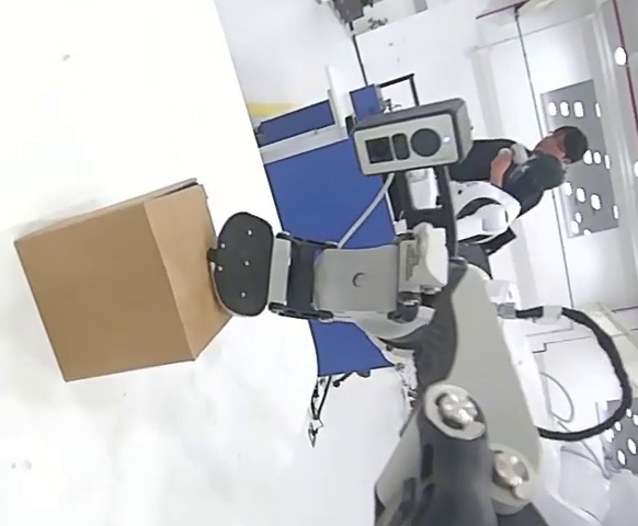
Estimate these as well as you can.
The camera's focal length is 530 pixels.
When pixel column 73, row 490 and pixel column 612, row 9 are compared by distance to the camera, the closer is pixel column 73, row 490.
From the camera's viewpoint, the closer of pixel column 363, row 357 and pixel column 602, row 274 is pixel column 363, row 357.
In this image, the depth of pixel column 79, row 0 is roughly 0.36m.
